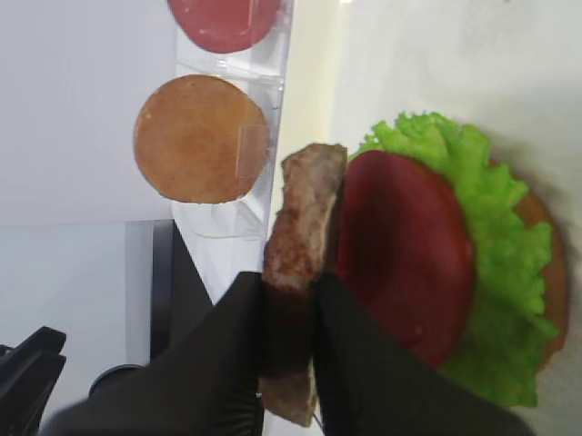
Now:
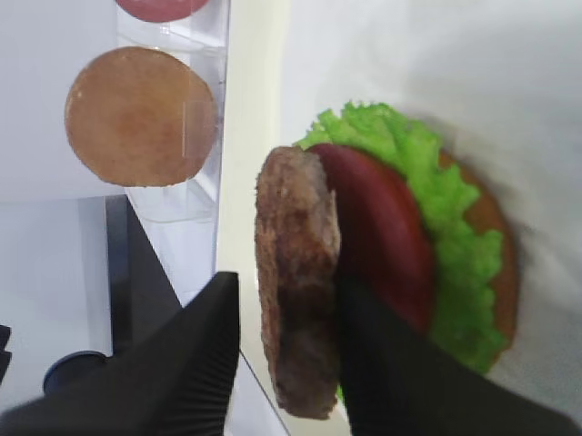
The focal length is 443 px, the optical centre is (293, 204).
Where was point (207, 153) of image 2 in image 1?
[258, 173]
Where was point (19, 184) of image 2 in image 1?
[77, 206]
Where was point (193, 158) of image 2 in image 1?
[245, 178]
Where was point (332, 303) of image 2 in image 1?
moved
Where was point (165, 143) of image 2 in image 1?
[220, 162]
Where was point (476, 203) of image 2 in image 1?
[525, 196]
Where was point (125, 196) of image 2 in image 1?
[173, 221]
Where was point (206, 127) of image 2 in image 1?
[259, 149]
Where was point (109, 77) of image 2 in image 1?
[175, 101]
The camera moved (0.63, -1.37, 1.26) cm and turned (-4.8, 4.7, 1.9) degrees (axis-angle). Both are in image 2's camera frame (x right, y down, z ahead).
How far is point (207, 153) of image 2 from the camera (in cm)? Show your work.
Same point in image 1: (258, 173)
Lens distortion: small
Without the rotation = (258, 173) rotated by (4.8, -4.7, -1.9) degrees = (219, 137)
Disparity in y = 137 - 153 = -16 px
Pixels from centre = 137 - 204 = -67 px
Depth = (focal length * move down - pixels from centre * move ahead) / disparity = (443 * (-1.37) - (-67) * 1.26) / (-16) = (-606.91 - (-84.42)) / (-16) = -522.49 / (-16) = 32.7 cm
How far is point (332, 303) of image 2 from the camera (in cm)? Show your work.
Same point in image 1: it moved, so can't triangulate
Depth by eye ~ 11.4 cm
